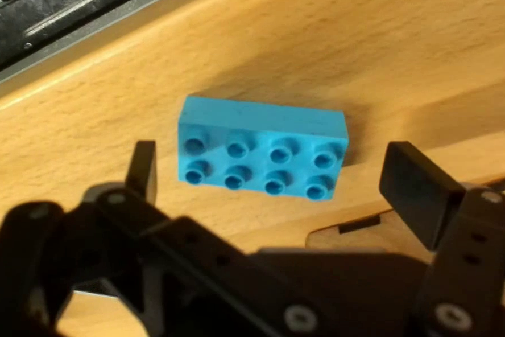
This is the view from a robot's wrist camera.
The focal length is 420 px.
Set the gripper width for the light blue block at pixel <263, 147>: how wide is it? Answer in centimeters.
It measures about 3.6 cm.
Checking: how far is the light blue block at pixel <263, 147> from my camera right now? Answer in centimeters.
The depth is 16.4 cm.
